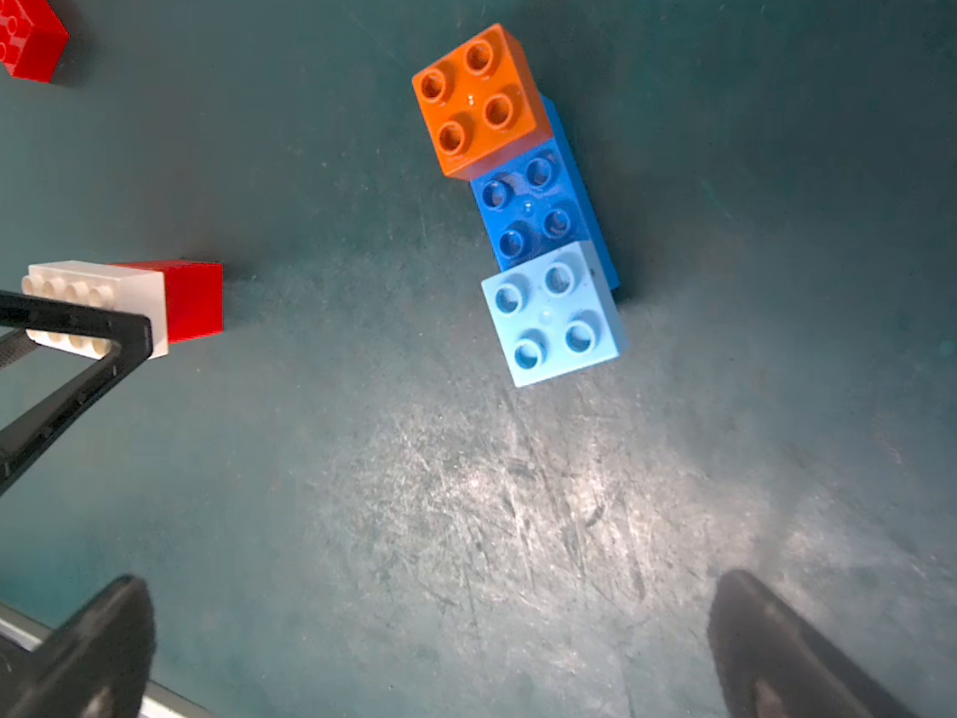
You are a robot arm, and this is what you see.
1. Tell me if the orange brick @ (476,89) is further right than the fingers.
yes
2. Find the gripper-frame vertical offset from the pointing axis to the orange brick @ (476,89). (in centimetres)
up 6.1 centimetres
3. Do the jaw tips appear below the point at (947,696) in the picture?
no
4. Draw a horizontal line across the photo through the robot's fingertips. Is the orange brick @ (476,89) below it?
no
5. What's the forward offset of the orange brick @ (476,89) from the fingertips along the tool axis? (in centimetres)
11.6 centimetres
